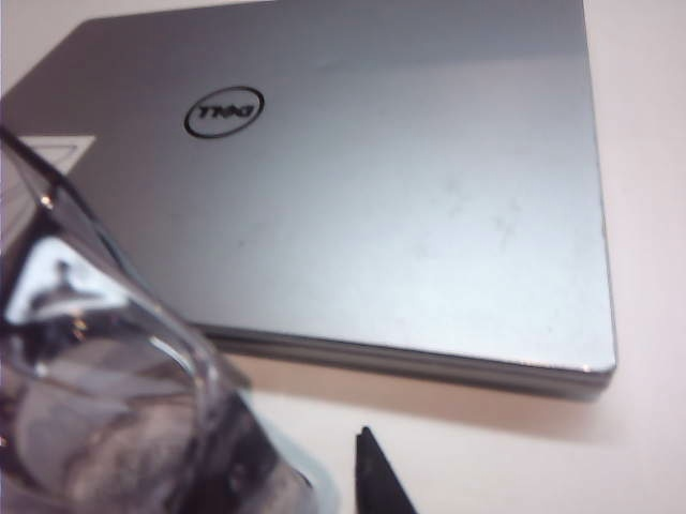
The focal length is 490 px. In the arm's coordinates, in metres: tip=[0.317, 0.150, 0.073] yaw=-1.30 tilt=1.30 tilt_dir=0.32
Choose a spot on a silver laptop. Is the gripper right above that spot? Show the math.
Silver laptop: pixel (351, 182)
Spot straight below the gripper: (336, 497)
Error right in the picture ≈ 0.003 m
Error up in the picture ≈ 0.110 m
Picture right, in the arm's axes = (cos(yaw), sin(yaw)) = (cos(-1.30), sin(-1.30)) = (0.267, -0.964)
Picture up, in the arm's axes = (-sin(yaw), cos(yaw)) = (0.964, 0.267)
Move = error right · picture right + error up · picture up = 0.003 · (0.267, -0.964) + 0.110 · (0.964, 0.267) = (0.107, 0.026) m
Goal = tip + move = (0.317, 0.150) + (0.107, 0.026) = (0.424, 0.176) m
Distance to move = √(0.107² + 0.026²) = 0.110 m
Lined up (within 0.02 m)? 0.110 ≥ 0.02, so no
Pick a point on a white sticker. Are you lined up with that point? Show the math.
White sticker: pixel (62, 150)
Spot straight below the gripper: (336, 497)
Error right in the picture ≈ -0.143 m
Error up in the picture ≈ 0.162 m
Picture right, in the arm's axes = (cos(yaw), sin(yaw)) = (cos(-1.30), sin(-1.30)) = (0.267, -0.964)
Picture up, in the arm's axes = (-sin(yaw), cos(yaw)) = (0.964, 0.267)
Move = error right · picture right + error up · picture up = -0.143 · (0.267, -0.964) + 0.162 · (0.964, 0.267) = (0.118, 0.181) m
Goal = tip + move = (0.317, 0.150) + (0.118, 0.181) = (0.435, 0.331) m
Distance to move = √(0.118² + 0.181²) = 0.216 m
Lined up (within 0.02 m)? 0.216 ≥ 0.02, so no
